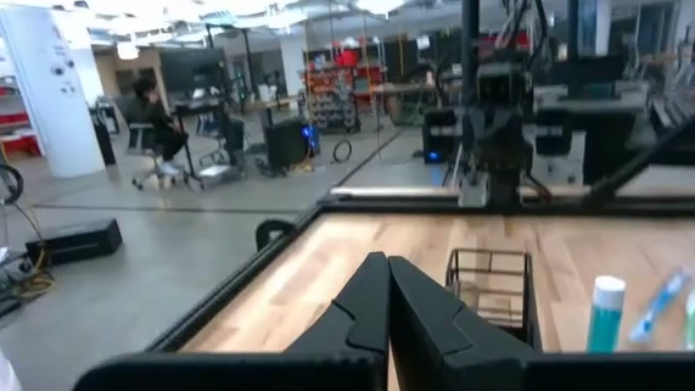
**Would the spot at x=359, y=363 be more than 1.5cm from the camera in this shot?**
yes

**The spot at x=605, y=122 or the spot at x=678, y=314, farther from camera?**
Between the spot at x=605, y=122 and the spot at x=678, y=314, the object deeper in the scene is the spot at x=605, y=122.

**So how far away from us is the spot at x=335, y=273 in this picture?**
The estimated depth of the spot at x=335, y=273 from the camera is 64.1cm.

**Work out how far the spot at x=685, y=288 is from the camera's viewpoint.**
The spot at x=685, y=288 appears at a camera distance of 49.8cm.

